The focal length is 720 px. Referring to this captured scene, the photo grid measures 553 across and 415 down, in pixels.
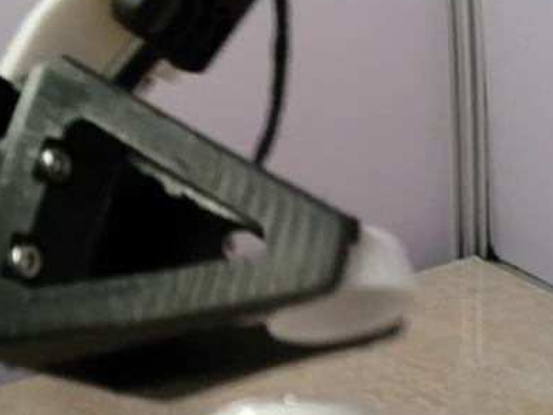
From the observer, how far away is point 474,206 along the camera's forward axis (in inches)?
34.93

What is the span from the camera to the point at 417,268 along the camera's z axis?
90.3 centimetres

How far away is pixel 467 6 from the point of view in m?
0.812

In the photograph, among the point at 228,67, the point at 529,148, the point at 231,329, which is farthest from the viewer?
the point at 529,148

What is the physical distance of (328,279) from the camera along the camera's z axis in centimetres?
12.1

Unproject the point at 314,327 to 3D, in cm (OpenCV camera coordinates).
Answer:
(0.7, 2.3, 13.7)

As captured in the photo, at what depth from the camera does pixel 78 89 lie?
0.146m

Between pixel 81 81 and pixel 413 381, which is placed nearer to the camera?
pixel 81 81

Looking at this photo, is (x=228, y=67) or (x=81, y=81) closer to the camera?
(x=81, y=81)

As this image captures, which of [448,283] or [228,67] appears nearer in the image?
[228,67]

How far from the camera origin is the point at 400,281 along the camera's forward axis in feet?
0.441

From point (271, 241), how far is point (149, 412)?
1.695ft

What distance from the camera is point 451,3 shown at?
0.819m

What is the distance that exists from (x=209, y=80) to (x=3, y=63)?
0.558 m

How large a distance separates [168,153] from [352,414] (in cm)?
6.9

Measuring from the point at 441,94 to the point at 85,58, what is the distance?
2.337 feet

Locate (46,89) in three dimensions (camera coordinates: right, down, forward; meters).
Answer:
(-0.048, -0.025, 0.147)

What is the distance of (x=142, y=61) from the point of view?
193 millimetres

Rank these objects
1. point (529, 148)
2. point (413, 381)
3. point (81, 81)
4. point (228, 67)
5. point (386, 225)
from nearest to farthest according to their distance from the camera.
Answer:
point (81, 81), point (413, 381), point (228, 67), point (529, 148), point (386, 225)

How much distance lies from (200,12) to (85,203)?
0.072 meters

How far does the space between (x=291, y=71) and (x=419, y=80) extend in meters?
0.166

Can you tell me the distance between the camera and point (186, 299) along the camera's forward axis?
12.7 cm

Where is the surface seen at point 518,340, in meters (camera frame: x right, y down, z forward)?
(0.227, 0.125, 0.655)
